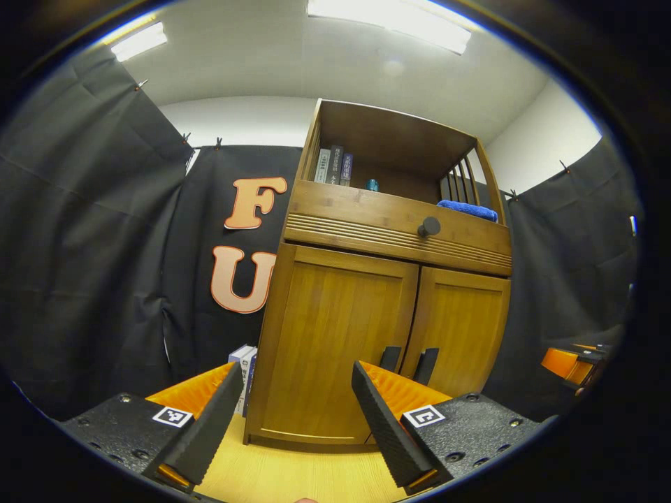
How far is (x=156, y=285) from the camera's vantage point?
723 mm

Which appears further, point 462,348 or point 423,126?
point 423,126

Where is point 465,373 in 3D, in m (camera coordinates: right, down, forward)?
(0.355, 0.347, 0.425)

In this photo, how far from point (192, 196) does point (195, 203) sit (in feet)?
0.156

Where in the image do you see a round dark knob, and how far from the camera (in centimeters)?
[429,226], 43.3 centimeters

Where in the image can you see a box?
(244, 363)

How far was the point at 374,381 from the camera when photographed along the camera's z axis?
0.418 ft

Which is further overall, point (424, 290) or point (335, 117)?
point (335, 117)

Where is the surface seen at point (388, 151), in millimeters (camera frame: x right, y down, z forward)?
(238, -468, 838)

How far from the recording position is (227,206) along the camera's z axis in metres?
0.972

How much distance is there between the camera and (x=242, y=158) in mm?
1044

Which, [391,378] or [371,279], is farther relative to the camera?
[371,279]

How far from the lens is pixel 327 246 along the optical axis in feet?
1.458

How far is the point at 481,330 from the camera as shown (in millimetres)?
444

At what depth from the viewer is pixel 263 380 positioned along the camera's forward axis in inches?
14.86

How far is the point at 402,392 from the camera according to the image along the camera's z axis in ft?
0.347

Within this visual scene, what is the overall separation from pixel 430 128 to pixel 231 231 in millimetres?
990

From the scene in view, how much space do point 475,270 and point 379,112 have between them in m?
0.643

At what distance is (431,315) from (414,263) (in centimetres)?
13.6
